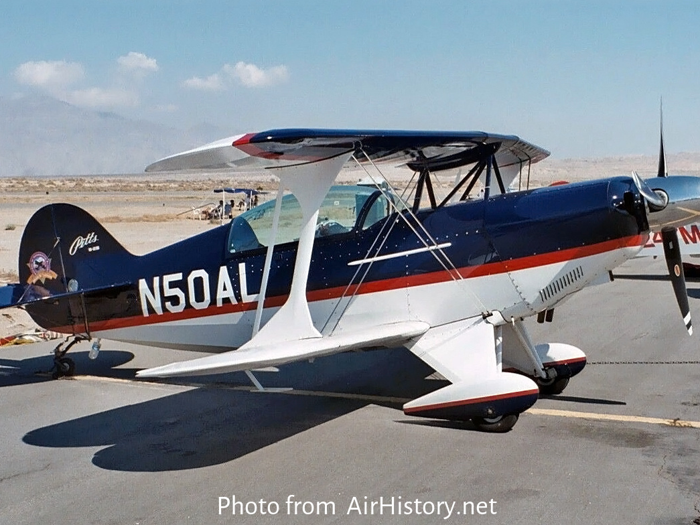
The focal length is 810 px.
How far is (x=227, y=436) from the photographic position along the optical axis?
7.33 meters

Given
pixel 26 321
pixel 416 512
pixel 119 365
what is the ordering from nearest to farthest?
pixel 416 512 → pixel 119 365 → pixel 26 321

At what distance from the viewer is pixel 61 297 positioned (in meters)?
9.69

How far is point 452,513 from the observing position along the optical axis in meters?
5.33

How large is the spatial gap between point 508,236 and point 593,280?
0.92 meters

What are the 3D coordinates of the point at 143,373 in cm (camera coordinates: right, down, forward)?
(-152, 82, 594)

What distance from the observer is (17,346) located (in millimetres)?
12030

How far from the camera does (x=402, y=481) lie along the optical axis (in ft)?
19.5

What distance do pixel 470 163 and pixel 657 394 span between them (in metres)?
3.09

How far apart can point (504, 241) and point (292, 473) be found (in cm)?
297

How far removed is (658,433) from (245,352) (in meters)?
3.69

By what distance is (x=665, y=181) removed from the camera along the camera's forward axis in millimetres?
7274

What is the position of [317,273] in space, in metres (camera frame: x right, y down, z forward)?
(-0.33, 0.11, 8.24)

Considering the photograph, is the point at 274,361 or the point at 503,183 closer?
the point at 274,361

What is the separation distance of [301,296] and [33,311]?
155 inches

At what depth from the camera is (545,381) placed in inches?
331

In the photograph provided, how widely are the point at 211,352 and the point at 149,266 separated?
1.22 metres

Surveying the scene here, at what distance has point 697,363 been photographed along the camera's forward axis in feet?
31.7

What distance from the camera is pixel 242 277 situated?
8.58 meters

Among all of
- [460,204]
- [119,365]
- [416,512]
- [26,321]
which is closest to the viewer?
[416,512]

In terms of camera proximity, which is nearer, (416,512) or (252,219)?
(416,512)

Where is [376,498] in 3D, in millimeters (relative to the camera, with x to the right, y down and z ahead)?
(183, 1657, 5637)

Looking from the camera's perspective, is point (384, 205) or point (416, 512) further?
point (384, 205)
